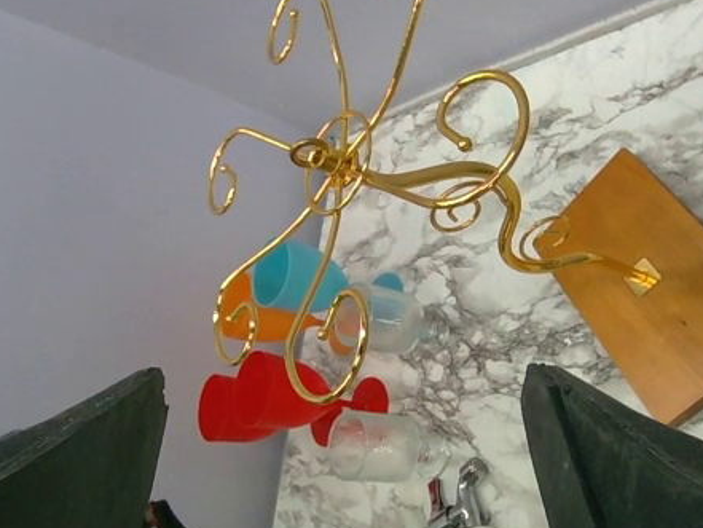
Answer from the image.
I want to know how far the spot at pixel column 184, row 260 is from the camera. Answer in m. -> 0.900
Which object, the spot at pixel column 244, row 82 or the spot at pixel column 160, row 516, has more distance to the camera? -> spot at pixel column 244, row 82
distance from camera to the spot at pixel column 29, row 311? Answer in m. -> 0.781
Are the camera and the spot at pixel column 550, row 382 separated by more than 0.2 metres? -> no
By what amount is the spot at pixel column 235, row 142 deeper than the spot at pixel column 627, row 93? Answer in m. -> 0.381
